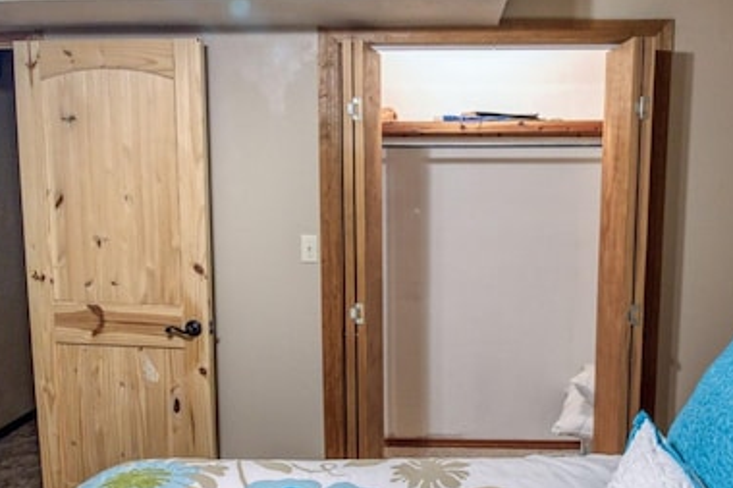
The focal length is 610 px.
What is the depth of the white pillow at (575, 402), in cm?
302.5
